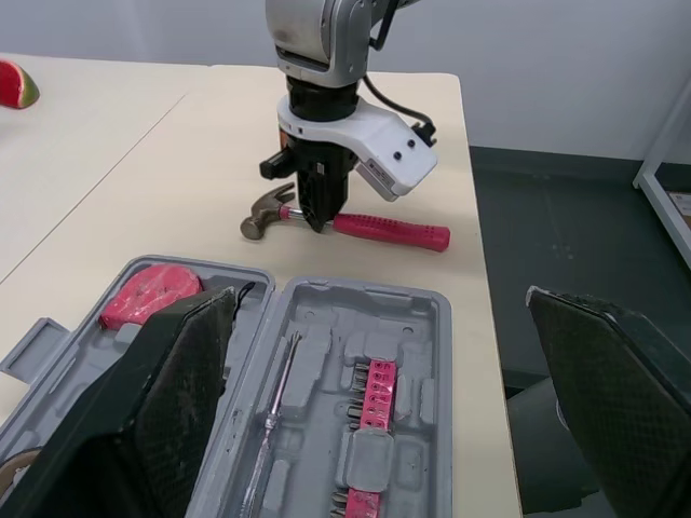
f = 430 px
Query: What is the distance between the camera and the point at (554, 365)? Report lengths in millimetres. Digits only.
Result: 90
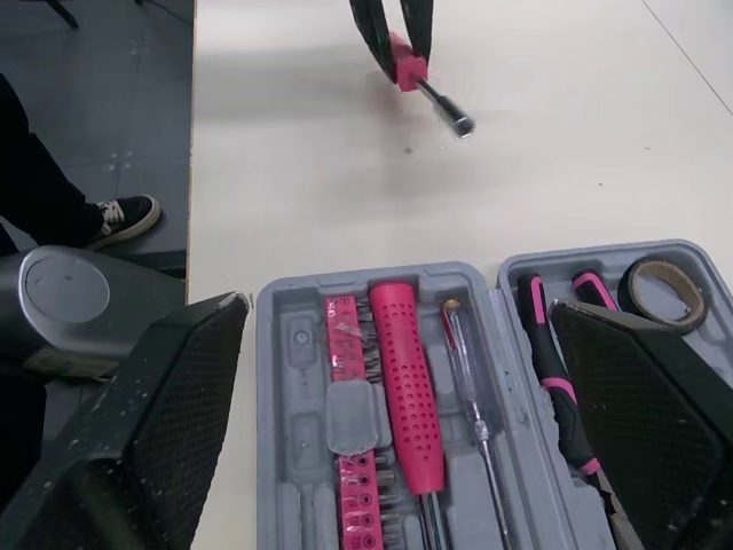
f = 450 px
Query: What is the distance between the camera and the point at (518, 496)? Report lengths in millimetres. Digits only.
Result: 188
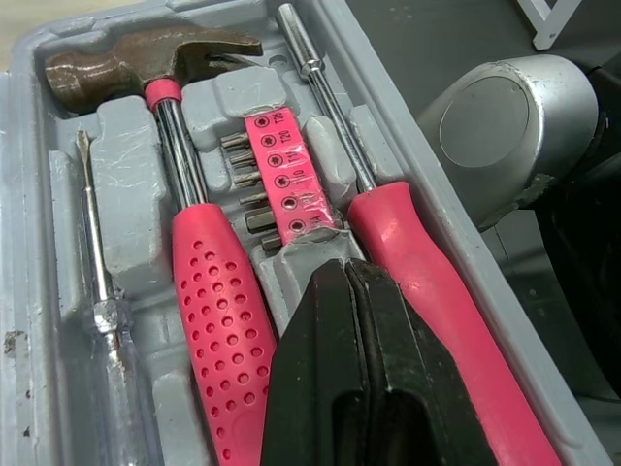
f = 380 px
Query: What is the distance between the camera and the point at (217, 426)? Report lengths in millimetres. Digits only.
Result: 85
